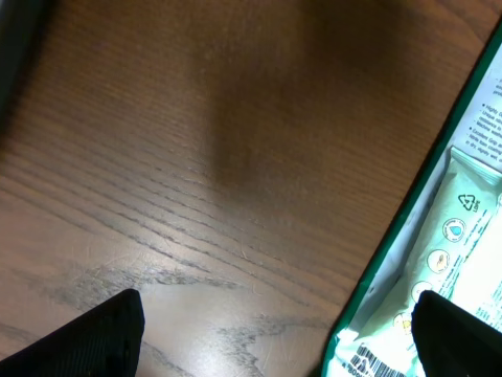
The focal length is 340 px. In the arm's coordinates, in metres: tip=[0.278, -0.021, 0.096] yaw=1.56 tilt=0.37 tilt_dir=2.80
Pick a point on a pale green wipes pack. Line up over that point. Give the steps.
Pale green wipes pack: at (493, 234)
Going straight down, the gripper lands at: (250, 227)
Error right in the image: about 0.129 m
Error up in the image: about 0.001 m
Image right, in the arm's axes = (cos(yaw), sin(yaw)) = (cos(1.56), sin(1.56)) = (0.011, 1.000)
Image up, in the arm's axes = (-sin(yaw), cos(yaw)) = (-1.000, 0.011)
Move = error right * image right + error up * image up = 0.129 * (0.011, 1.000) + 0.001 * (-1.000, 0.011) = (0.000, 0.129) m
Target = tip + move = (0.278, -0.021) + (0.000, 0.129) = (0.278, 0.108) m
Distance to move = sqrt(0.000^2 + 0.129^2) = 0.129 m
Lined up already (within 0.02 m)? 0.129 >= 0.02, so no
